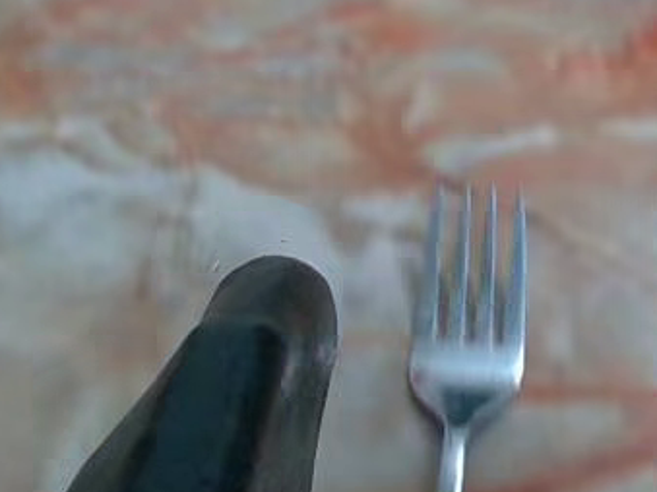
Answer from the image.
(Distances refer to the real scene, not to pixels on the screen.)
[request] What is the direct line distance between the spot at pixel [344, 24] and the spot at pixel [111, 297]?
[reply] Close to 12.3 centimetres.
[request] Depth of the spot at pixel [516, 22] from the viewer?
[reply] Roughly 24.5 centimetres.
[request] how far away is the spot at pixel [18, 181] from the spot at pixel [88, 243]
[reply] My estimate is 3.8 centimetres.
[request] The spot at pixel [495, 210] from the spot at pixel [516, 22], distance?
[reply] Around 8.4 centimetres.
